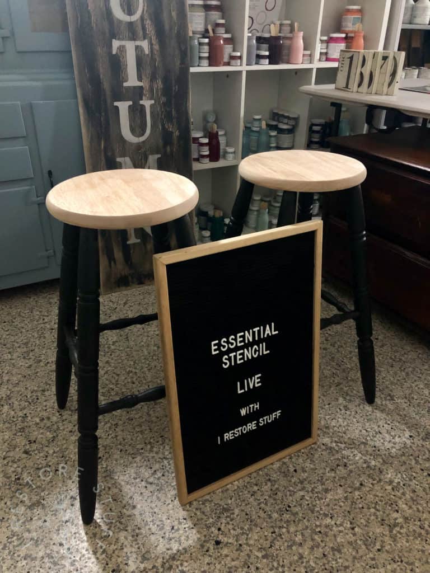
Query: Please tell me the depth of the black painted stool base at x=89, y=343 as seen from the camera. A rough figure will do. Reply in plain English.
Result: Roughly 1.4 m from the viewpoint.
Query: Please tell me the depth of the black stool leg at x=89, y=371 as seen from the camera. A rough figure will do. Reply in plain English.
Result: Roughly 1.5 m from the viewpoint.
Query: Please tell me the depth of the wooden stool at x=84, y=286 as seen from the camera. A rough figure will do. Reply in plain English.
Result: Roughly 1.4 m from the viewpoint.
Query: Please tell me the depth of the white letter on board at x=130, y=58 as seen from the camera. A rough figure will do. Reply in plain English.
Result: Roughly 2.2 m from the viewpoint.
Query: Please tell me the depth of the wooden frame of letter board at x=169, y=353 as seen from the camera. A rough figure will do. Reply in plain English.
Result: Roughly 1.5 m from the viewpoint.
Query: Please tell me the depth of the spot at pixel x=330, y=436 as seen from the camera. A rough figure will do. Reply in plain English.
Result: Roughly 1.8 m from the viewpoint.
